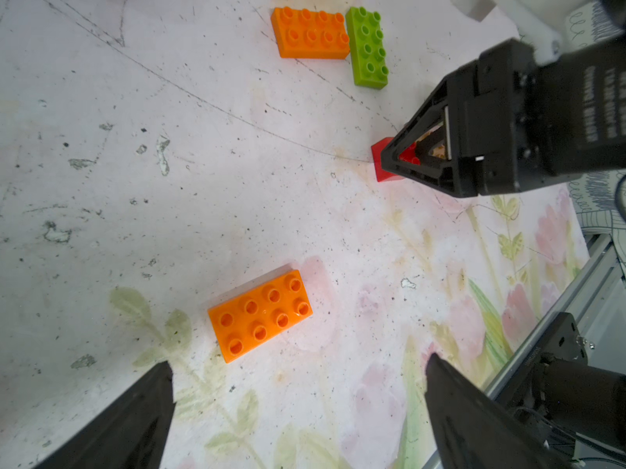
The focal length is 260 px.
(1) Can you tell how far the spot at (201, 148) is from the camera?
Solution: Roughly 6.7 in.
(2) What's the camera depth reading for the spot at (215, 67)?
Solution: Roughly 7.0 in.
(3) What's the camera depth reading for the spot at (4, 408)?
Solution: Roughly 4.7 in.
(4) Is the camera more than 10 in away from the spot at (594, 77)? Yes or no?
Solution: No.
(5) Estimate how far the spot at (201, 148) lies from the spot at (237, 345) in the physical scene.
Solution: Roughly 4.7 in.
(6) Estimate the distance between the camera and the spot at (51, 26).
Solution: Roughly 5.4 in.
